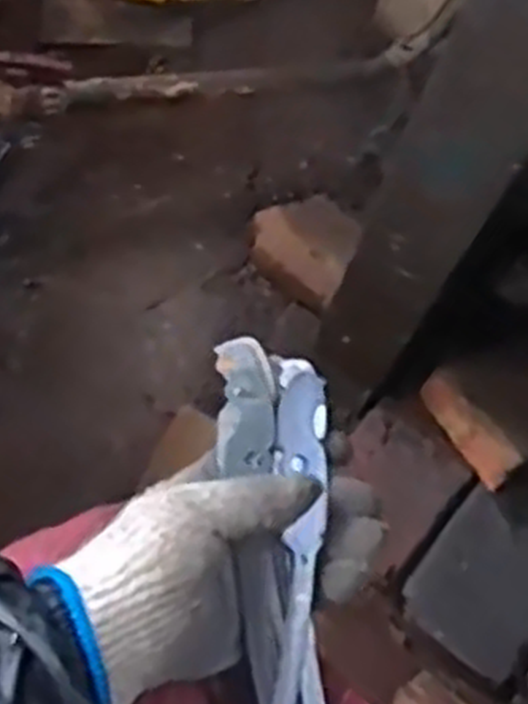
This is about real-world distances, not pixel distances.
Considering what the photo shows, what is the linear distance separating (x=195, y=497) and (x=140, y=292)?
62.5 cm

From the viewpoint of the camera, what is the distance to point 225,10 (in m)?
1.252

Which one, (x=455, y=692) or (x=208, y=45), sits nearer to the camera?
(x=455, y=692)

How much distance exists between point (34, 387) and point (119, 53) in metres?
0.439

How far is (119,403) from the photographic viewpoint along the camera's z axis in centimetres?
98.7

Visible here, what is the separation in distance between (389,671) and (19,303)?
19.94 inches

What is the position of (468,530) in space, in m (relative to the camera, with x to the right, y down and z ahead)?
(0.187, 0.163, 0.937)

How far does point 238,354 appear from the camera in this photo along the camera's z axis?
0.492m

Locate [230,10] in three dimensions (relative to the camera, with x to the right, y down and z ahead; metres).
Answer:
(-0.043, -0.461, 1.256)

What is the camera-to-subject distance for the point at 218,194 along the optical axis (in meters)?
1.109

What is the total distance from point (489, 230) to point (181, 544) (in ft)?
2.602

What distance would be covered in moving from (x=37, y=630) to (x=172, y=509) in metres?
0.079

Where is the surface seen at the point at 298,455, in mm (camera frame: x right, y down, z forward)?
(16, 50, 481)

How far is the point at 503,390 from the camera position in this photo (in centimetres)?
89.8

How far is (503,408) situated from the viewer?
89.2 cm

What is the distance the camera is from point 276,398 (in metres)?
0.487

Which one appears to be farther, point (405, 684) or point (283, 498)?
point (405, 684)

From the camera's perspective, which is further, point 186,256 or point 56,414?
point 186,256

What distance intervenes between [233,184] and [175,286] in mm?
154

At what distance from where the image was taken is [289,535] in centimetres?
46.6

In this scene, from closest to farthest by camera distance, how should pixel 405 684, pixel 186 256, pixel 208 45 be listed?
pixel 405 684 → pixel 186 256 → pixel 208 45

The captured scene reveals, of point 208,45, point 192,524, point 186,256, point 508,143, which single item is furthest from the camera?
point 208,45

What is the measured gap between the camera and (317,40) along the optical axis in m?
1.302
